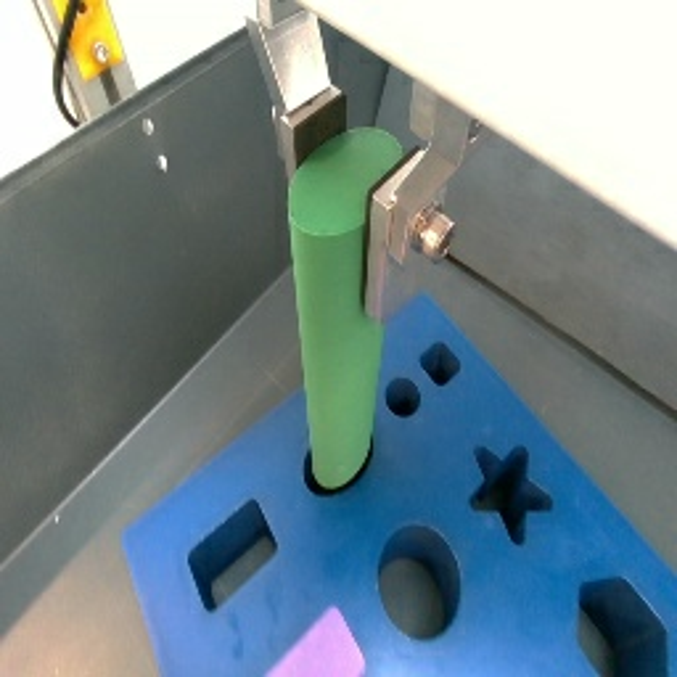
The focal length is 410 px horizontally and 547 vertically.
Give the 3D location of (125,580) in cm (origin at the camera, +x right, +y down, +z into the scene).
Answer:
(-13.2, 11.7, 26.3)

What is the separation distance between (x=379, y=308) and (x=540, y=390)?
245mm

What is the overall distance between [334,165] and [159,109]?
199 millimetres

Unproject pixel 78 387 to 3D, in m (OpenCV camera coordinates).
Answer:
(-0.171, 0.025, 0.277)

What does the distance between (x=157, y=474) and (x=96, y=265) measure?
0.117 metres

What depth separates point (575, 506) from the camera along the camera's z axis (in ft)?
0.744

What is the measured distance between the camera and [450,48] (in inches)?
2.77

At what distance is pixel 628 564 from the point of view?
0.212 m

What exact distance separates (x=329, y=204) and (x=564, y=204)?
291 mm

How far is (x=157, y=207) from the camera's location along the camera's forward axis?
0.941 feet

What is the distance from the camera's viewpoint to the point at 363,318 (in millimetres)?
143

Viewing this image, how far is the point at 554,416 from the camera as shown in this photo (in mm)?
309

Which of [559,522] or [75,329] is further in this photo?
[75,329]

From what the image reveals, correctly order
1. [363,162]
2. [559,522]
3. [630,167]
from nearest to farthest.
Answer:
[630,167] < [363,162] < [559,522]

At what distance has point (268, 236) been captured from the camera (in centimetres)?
36.3

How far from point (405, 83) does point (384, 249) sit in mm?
335

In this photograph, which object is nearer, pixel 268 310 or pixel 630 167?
pixel 630 167

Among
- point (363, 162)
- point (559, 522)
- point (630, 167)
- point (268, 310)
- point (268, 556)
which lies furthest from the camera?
point (268, 310)

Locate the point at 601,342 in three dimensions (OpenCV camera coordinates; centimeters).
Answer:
(21.4, 0.2, 32.3)

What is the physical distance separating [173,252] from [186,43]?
148mm

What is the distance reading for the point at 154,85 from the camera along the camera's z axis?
267mm

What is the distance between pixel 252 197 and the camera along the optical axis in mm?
341

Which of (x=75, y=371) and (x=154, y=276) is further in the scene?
(x=154, y=276)
